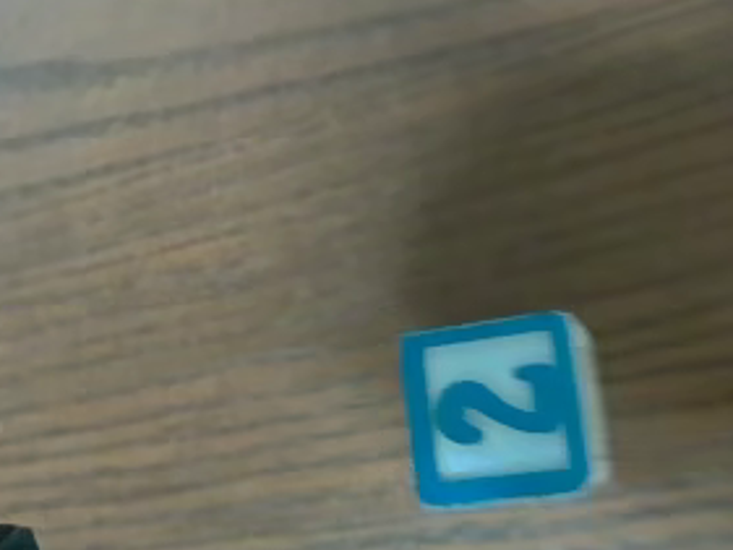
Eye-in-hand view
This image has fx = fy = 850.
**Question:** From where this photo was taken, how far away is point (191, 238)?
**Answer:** Depth: 0.201 m.

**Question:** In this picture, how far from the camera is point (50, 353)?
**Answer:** 0.210 m or so.

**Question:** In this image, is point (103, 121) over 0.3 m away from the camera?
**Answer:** No

